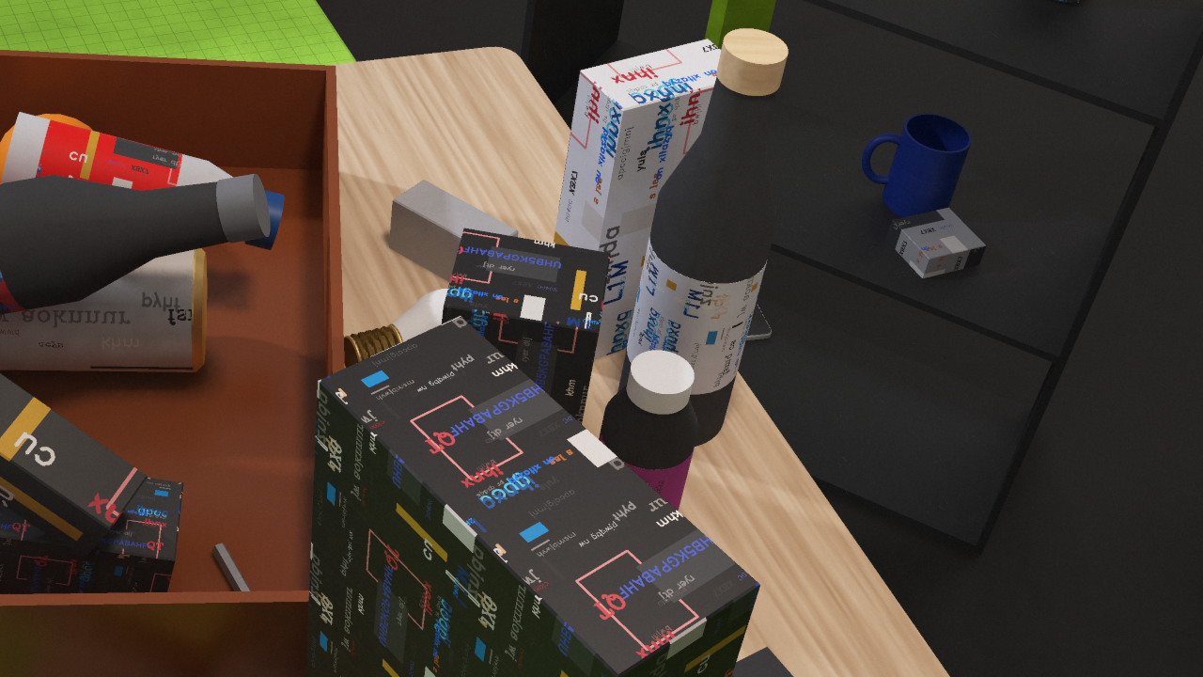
[request] What's nearer the camera in this picture, the surface at (621,202) or the surface at (415,133)?
[reply] Looking at the surface at (621,202) and the surface at (415,133), the camera sits closer to the surface at (621,202).
[request] What's nearer the camera in this picture, the surface at (1122,479) or the bottle located at (714,231)?
[reply] Looking at the surface at (1122,479) and the bottle located at (714,231), the camera sits closer to the bottle located at (714,231).
[request] What's nearer the camera in this picture, the surface at (35,661) or the surface at (1143,401)?
[reply] Looking at the surface at (35,661) and the surface at (1143,401), the camera sits closer to the surface at (35,661).
[request] What's nearer the camera in this picture, the surface at (461,569) or the surface at (15,544)?
[reply] Looking at the surface at (461,569) and the surface at (15,544), the camera sits closer to the surface at (461,569).
[request] From the bottle located at (714,231), how far is the surface at (35,661) in m? A rough figure will do.
[reply] The real-world distance between the bottle located at (714,231) and the surface at (35,661) is approximately 0.36 m.
